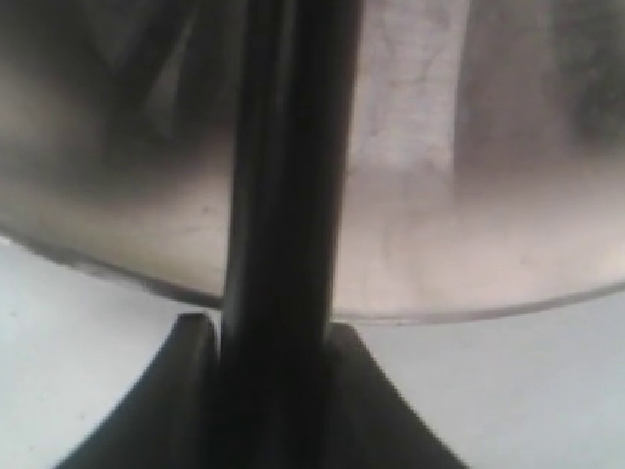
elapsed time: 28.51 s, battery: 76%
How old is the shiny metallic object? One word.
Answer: Unknown
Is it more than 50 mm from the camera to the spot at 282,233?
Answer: Yes
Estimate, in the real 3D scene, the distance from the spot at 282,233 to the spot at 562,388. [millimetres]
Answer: Around 112 mm, point to point.
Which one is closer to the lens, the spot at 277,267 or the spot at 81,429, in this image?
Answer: I'd say the spot at 277,267.
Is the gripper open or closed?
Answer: The gripper's jaws look closed, or nearly so, around a dark bar.
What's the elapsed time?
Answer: The elapsed time is 28.51 s.
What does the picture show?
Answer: A blurry close-up of a dark, glossy bar in front of a shiny metallic object with a curved rim, over a pale surface.
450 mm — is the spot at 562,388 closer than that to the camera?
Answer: Yes
